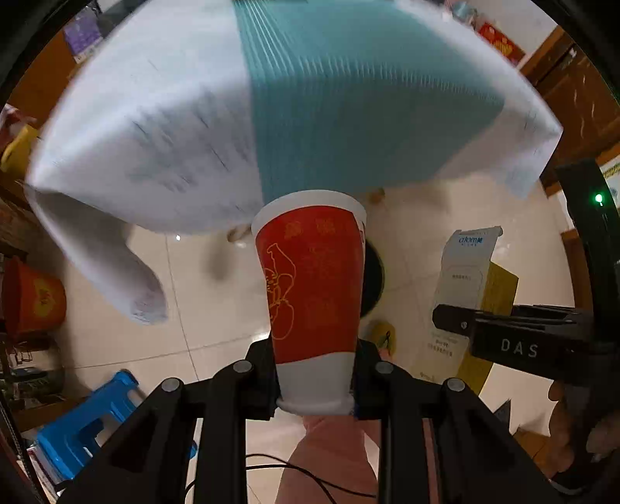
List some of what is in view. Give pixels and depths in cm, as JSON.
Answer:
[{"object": "pale tiled floor", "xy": [217, 310], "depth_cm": 67.7}]

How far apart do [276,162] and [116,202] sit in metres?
0.139

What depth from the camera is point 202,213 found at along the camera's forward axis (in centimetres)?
21.7

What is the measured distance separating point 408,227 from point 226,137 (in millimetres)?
780

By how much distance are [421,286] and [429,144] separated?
0.653 metres

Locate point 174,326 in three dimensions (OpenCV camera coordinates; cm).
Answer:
(-42.4, 20.2, 65.0)

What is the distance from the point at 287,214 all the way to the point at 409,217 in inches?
32.32

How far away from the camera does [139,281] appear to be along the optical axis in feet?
0.745

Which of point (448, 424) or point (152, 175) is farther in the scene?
point (152, 175)

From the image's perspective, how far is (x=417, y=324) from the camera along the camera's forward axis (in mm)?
732

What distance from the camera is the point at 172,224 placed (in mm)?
218

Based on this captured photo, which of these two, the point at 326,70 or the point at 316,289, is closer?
the point at 316,289

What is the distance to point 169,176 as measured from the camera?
0.142 metres

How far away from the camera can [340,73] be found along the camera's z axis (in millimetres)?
105

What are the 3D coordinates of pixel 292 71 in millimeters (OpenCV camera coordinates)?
(-9, -104, 99)

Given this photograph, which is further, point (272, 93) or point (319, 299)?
point (272, 93)

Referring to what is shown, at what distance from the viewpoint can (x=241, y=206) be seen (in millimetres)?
229

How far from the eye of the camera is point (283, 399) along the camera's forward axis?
75 millimetres
